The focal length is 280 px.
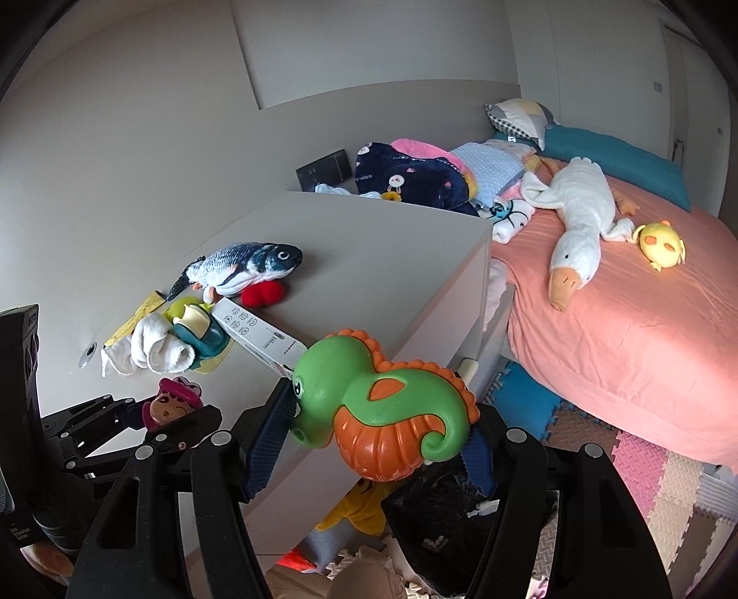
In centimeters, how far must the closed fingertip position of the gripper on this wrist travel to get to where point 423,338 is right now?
16.8

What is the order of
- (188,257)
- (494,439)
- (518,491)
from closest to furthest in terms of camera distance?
(518,491) → (494,439) → (188,257)

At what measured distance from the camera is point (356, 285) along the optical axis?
306 millimetres

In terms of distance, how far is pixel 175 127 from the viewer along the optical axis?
0.363 meters

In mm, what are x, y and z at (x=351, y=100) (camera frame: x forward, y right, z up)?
(645, -49, 597)

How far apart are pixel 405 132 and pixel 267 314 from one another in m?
0.881

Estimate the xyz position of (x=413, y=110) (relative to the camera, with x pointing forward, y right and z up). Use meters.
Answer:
(0.844, 0.162, 0.734)

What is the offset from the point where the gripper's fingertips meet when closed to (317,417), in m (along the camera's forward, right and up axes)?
(-0.033, -0.020, -0.002)

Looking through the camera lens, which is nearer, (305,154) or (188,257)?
(188,257)

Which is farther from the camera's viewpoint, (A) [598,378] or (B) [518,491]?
(A) [598,378]

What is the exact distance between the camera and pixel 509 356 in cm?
86.4

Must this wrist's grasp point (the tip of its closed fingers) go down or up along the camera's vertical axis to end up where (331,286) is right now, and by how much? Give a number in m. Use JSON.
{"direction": "up", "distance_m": 0.063}

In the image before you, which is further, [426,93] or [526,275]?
[426,93]

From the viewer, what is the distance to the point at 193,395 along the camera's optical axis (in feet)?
0.491

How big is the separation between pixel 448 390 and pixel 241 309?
241 mm

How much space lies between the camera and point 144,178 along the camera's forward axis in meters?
0.363

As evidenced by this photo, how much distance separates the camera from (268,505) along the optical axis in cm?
17.6

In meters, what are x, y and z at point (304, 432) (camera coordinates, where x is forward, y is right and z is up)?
(0.099, -0.024, -0.046)

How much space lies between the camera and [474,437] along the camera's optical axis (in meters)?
0.083

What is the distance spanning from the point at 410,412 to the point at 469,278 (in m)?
0.287

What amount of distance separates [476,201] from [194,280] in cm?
73.1

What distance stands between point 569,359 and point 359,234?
71.0cm

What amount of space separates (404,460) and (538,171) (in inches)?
60.88

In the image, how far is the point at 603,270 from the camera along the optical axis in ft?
1.949

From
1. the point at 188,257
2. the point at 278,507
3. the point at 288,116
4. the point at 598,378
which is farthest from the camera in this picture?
the point at 598,378

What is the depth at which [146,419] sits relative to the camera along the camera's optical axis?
0.135 m

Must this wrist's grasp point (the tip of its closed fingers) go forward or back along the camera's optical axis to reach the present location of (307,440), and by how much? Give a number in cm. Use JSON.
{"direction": "back", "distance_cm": 3.0}
